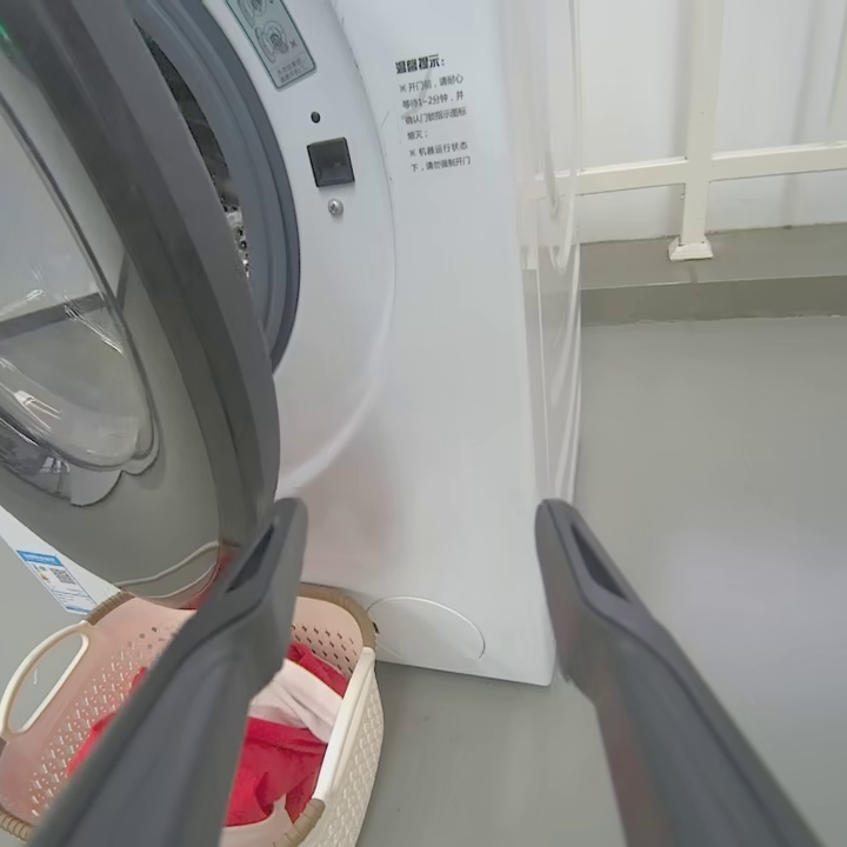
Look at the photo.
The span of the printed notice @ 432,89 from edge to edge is 3.1 cm.
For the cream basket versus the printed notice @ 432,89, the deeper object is the cream basket.
